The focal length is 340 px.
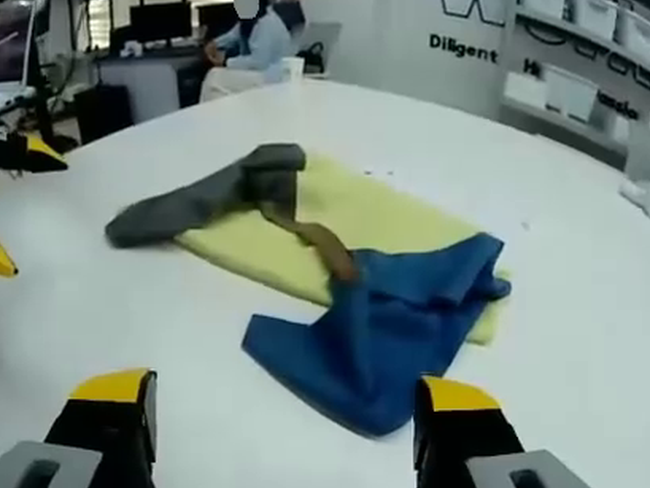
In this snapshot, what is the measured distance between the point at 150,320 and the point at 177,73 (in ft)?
6.724

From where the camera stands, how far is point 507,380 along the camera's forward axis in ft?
0.691

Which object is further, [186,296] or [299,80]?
[299,80]

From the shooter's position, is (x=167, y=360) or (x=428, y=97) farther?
(x=428, y=97)

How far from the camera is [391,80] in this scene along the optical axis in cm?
238.3

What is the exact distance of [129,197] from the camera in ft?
1.173

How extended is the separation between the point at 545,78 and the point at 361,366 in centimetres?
220.2

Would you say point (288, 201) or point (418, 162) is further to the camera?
point (418, 162)

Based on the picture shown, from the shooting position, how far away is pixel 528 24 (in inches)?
65.95

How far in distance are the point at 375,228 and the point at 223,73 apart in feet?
6.074

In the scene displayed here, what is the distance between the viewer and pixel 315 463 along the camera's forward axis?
6.35 inches

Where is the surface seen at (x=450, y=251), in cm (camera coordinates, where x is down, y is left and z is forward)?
(0.8, -10.8, 27.4)

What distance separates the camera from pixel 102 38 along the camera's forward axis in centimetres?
402.5

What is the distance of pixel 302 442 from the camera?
171 mm

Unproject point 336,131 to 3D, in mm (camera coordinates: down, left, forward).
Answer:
(-206, -24, 595)

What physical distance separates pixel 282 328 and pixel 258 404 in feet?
0.187

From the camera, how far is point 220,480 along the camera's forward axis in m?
0.144

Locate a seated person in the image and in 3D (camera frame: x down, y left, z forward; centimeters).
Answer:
(258, 34), at (-125.6, 36.6, 170.3)
